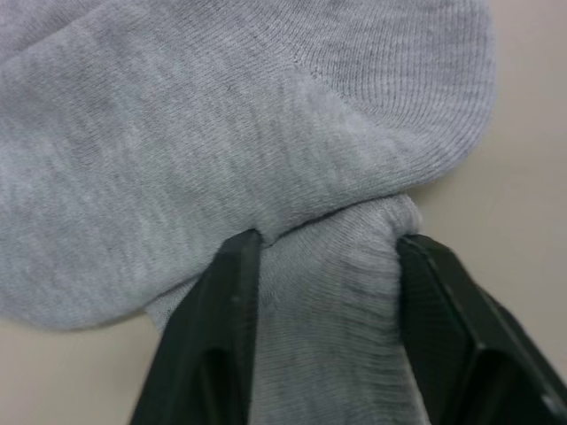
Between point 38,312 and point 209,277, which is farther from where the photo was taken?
point 38,312

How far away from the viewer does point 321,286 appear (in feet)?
0.278

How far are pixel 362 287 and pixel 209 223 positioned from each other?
4.5cm

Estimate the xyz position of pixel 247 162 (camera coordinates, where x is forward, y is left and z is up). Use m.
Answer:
(0.094, 0.009, 0.013)

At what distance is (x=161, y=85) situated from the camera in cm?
10.1

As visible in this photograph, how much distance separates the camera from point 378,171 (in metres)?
0.082

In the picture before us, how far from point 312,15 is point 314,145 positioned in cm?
4.0

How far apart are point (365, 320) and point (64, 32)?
0.379 ft

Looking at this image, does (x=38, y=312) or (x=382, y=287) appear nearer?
(x=382, y=287)

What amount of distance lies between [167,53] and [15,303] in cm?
9.2

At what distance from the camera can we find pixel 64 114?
0.106 metres

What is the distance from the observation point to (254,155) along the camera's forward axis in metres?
0.094

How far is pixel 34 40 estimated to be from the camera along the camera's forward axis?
0.107 m

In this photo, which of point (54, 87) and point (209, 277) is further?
point (54, 87)

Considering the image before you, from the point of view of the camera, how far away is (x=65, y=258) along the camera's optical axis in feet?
0.352

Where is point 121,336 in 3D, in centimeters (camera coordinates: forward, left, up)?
(10.3, 4.7, -3.7)

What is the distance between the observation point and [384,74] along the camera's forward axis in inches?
3.70

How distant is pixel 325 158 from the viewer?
0.085 metres

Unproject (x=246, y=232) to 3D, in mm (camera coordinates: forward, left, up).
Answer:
(93, 9, -6)

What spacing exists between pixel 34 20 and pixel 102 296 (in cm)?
8.7

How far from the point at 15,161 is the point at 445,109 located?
5.02 inches
